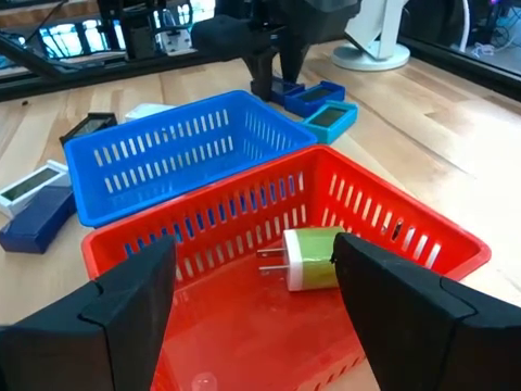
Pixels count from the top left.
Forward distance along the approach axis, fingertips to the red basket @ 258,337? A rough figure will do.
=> 5cm
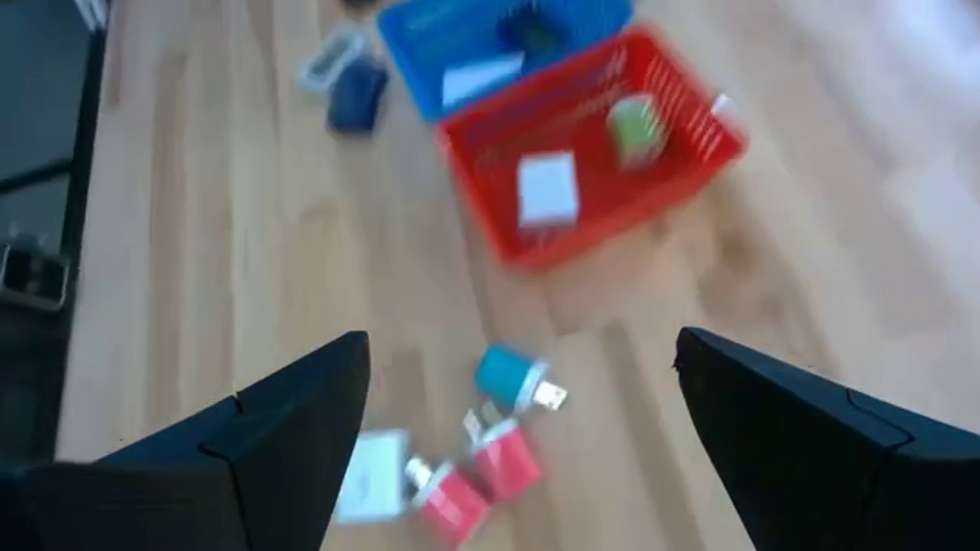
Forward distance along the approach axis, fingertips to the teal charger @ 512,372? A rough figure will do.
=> 15cm
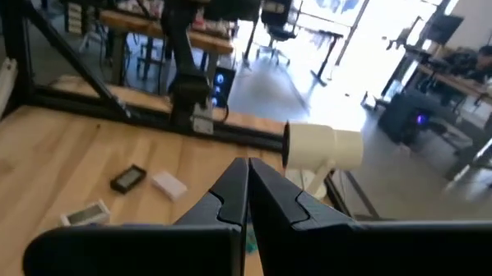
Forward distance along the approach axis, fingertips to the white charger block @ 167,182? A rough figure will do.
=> 35cm
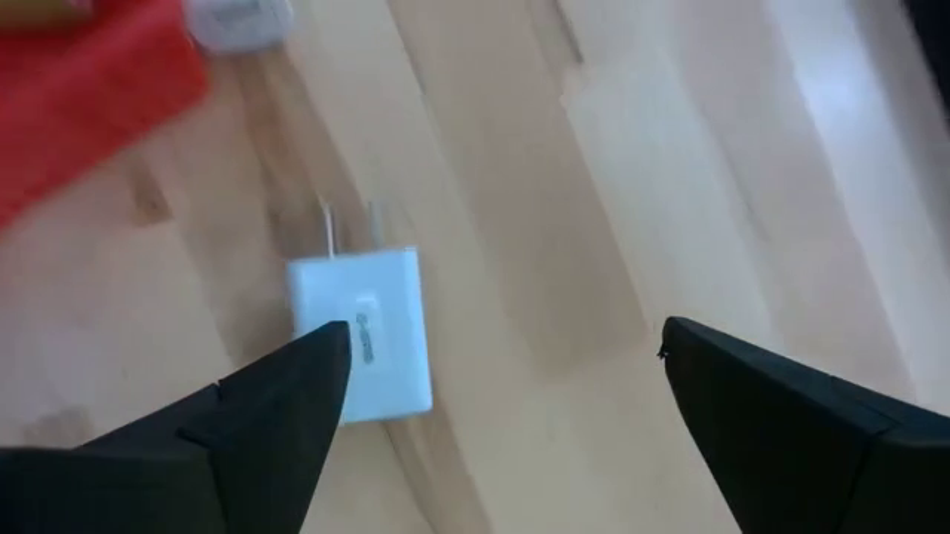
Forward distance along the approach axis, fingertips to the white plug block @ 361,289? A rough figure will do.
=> 3cm
